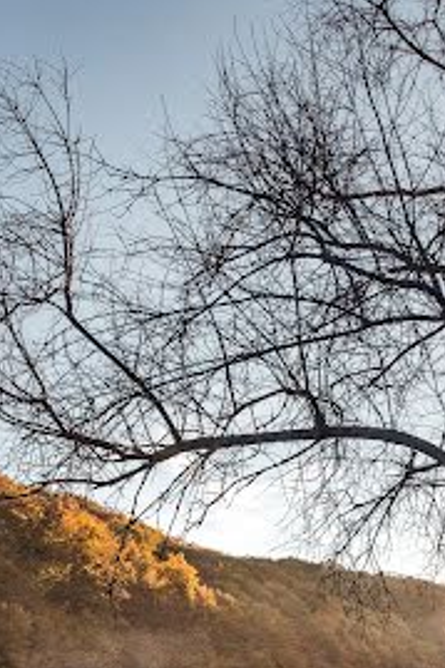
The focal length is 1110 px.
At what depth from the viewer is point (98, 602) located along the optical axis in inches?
1972

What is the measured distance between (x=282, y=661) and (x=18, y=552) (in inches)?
623

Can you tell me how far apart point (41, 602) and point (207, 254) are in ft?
144

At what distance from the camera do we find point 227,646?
55.1 m

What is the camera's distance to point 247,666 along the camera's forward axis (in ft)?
175

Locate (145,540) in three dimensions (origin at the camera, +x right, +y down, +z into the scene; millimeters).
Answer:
(-577, 1539, 8129)

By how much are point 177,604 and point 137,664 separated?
7.45 meters

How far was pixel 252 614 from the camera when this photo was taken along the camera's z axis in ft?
197

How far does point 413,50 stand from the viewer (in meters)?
7.24

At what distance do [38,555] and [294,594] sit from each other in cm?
2883

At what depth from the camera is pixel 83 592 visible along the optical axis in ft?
164

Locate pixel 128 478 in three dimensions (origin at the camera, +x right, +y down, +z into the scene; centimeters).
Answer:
(-54, 83, 629)

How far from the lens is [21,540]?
164 feet

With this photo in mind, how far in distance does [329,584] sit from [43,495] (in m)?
1.87

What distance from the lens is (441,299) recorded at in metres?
6.38

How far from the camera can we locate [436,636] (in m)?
74.7

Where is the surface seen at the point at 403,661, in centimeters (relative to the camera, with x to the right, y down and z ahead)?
(1166, 2103, 6878)
